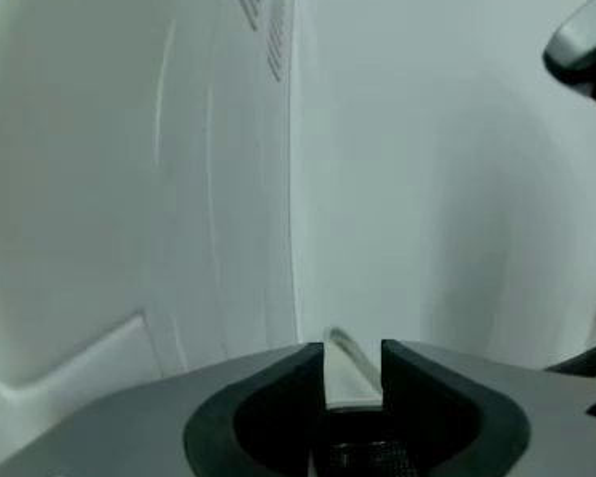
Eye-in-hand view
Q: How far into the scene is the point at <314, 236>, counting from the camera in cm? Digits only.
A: 27.2
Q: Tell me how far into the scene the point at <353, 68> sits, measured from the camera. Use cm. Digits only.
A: 24.0
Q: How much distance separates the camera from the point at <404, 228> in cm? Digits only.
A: 25.8
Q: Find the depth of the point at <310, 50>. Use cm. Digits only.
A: 24.3
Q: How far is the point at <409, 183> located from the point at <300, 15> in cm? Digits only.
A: 25.0
